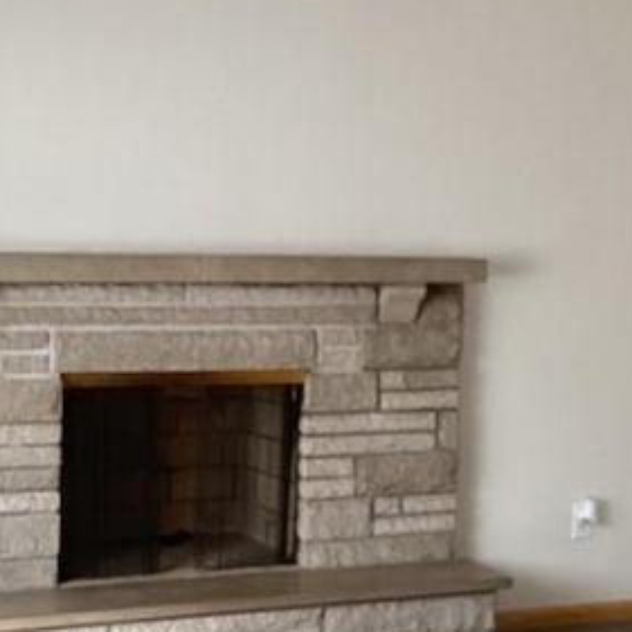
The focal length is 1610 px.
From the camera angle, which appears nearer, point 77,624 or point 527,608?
point 77,624

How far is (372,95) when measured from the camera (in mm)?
4811

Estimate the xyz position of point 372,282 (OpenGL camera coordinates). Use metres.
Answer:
(0.16, 0.10, -4.68)

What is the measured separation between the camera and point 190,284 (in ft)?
14.8

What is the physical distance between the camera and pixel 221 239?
466cm

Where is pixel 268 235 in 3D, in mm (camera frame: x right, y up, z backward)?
(-136, 232, -4717)

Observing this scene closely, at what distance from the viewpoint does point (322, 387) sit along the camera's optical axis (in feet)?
15.5

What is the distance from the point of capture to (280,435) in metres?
4.79

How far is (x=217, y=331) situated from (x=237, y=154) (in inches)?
20.3

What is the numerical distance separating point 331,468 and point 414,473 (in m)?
0.27

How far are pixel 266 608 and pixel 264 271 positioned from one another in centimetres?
94

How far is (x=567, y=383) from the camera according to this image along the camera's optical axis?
16.8 ft

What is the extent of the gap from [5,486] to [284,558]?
0.90 meters

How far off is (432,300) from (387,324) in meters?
0.17

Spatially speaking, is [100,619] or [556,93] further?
[556,93]

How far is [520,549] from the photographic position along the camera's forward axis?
5.13 m

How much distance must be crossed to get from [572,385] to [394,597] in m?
1.04

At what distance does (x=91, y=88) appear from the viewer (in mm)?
4487

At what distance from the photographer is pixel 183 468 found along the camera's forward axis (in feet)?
15.6

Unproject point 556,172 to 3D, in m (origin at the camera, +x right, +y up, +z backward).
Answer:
(0.75, 0.45, -5.07)
